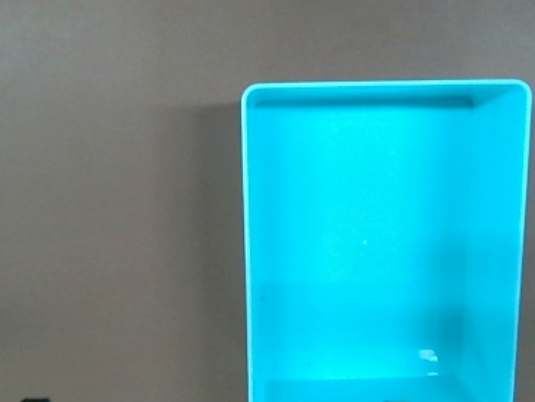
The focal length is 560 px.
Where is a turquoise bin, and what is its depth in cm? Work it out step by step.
Position in the image: (387, 185)
Edges: (246, 263), (521, 257)
Apparent span = √((521 − 246)² + (263 − 257)²) = 275 px
Real span ≈ 25.1 cm
Depth = focal length × real span / apparent span = 560 × 25.1 / 275 = 51.1 cm
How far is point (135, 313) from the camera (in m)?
0.574
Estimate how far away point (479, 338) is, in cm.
54.1
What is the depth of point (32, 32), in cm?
53.0
